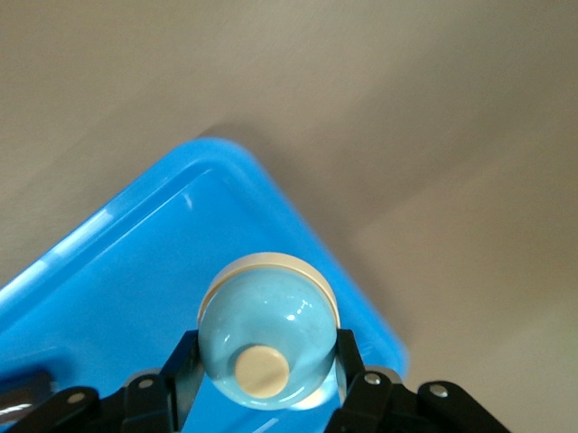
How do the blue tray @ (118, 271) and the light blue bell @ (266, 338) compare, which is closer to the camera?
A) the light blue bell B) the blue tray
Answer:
A
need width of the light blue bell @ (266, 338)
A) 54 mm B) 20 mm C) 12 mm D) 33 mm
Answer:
A
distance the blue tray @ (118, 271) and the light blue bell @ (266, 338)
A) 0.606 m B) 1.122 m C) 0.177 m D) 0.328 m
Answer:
C
